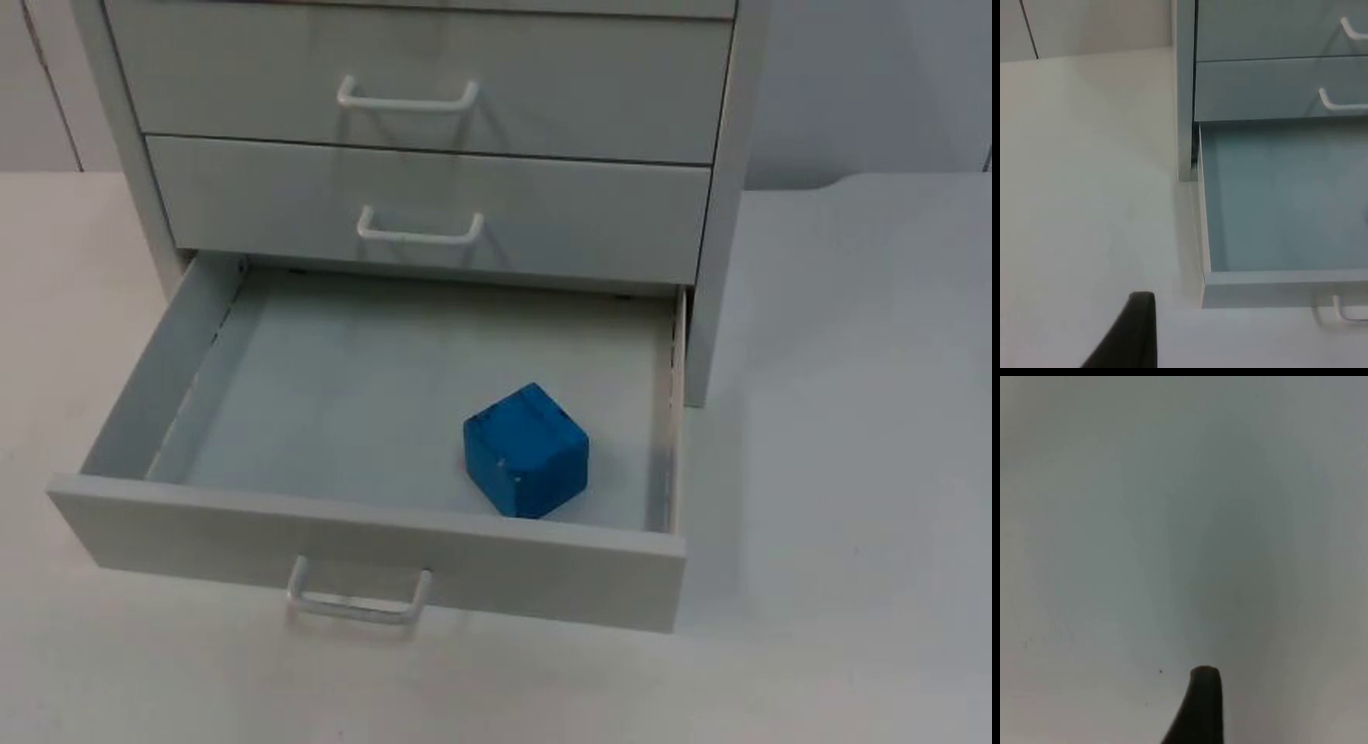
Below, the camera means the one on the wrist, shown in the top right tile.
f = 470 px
Q1. Along the viewing direction, how far away is the open drawer seen at [1303, 277], in inches? Leave out the unit.
A1. 16.3

Q2. Along the viewing direction, how far away is the point at [1201, 271], in inches? Leave out the unit.
A2. 19.4

Q3. Where along the depth axis is the point at [1210, 93], counting from the camera, in inches? Leave out the unit.
A3. 18.2

Q4. Need the farther of the point at [1160, 346] and the point at [1033, 167] from the camera.
A4. point at [1033, 167]

Q5. Looking at this photo, what's the depth of the point at [1353, 146], in inches? Leave out the unit.
A5. 22.5

Q6. Please tell me the depth of the point at [1041, 168] as seen from the camera. Answer in inches. Leave out the unit.
A6. 22.7

